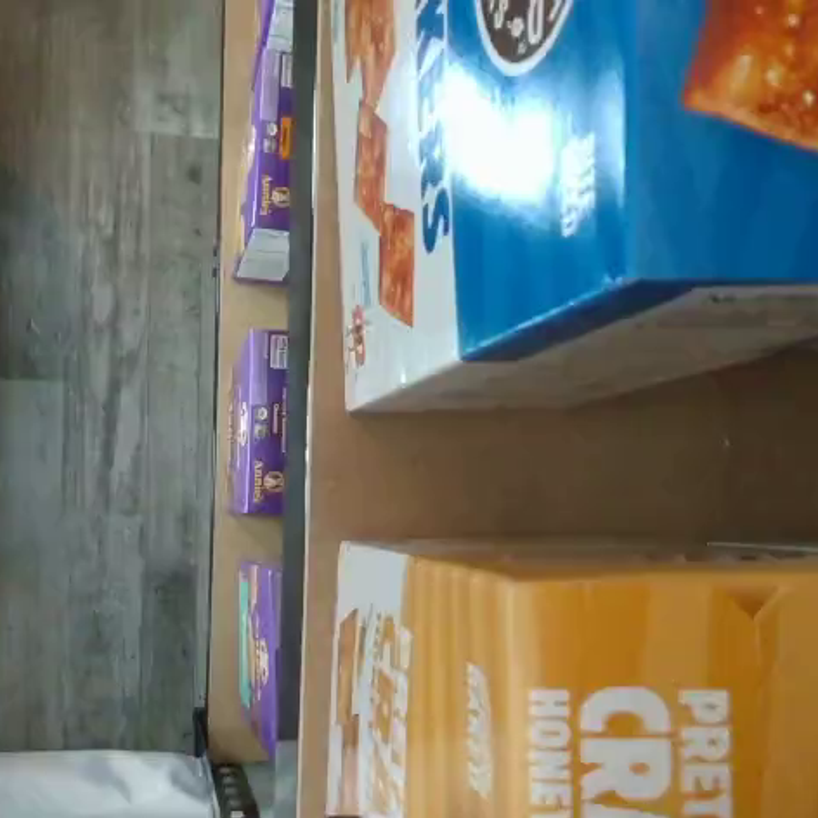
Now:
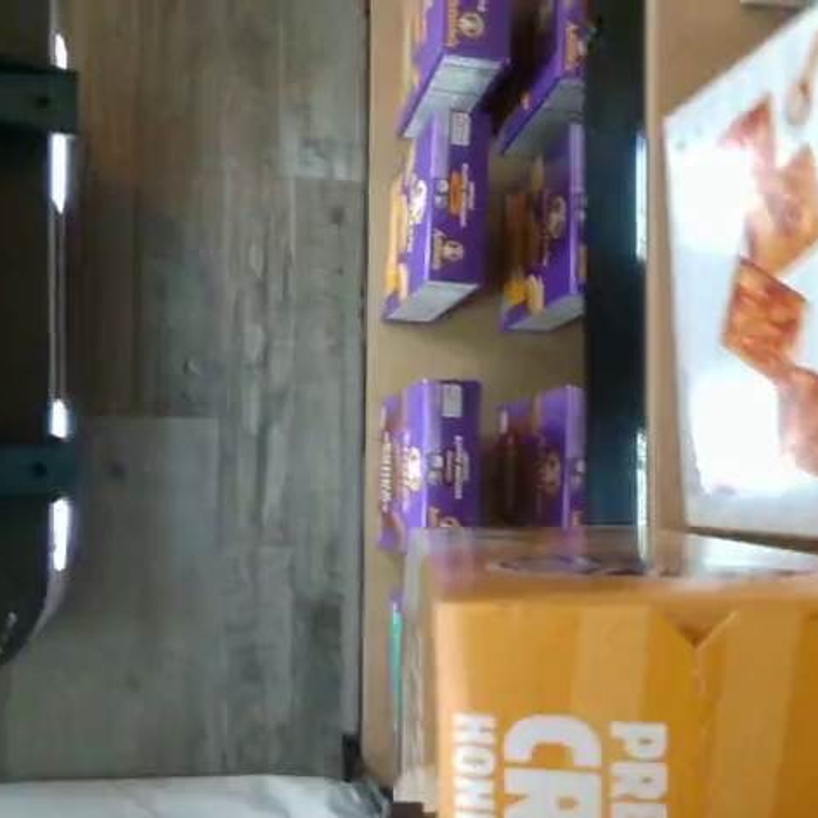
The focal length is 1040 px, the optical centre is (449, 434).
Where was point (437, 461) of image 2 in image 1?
[263, 414]
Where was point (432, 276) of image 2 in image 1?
[260, 222]
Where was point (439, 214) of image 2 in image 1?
[268, 158]
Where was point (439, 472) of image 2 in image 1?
[265, 425]
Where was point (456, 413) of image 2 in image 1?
[284, 364]
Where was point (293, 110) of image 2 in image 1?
[149, 63]
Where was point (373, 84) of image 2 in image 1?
[227, 36]
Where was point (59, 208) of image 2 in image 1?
out of view
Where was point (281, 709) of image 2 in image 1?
[128, 682]
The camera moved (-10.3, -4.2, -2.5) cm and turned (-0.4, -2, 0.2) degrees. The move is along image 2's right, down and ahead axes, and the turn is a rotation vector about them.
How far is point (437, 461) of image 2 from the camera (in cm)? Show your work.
In image 1: (263, 414)
Lens distortion: small
Corrected for the turn = (263, 414) rotated by (0.4, 2, -0.2) degrees = (300, 407)
Parallax in x = 300 - 437 = -137 px
Pixels from centre = 300 - 449 = -149 px
Depth = (focal length · move right - pixels from centre · move ahead) / parallax = (1040 · (-10.3) - (-149) · (-2.5)) / (-137) = (-10712 - 372.5) / (-137) = -11084.5 / (-137) = 80.9 cm
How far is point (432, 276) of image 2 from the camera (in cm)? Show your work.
In image 1: (260, 222)
Lens distortion: small
Corrected for the turn = (260, 222) rotated by (0.4, 2, -0.2) degrees = (296, 216)
Parallax in x = 296 - 432 = -136 px
Pixels from centre = 296 - 449 = -153 px
Depth = (focal length · move right - pixels from centre · move ahead) / parallax = (1040 · (-10.3) - (-153) · (-2.5)) / (-136) = (-10712 - 382.5) / (-136) = -11094.5 / (-136) = 81.6 cm
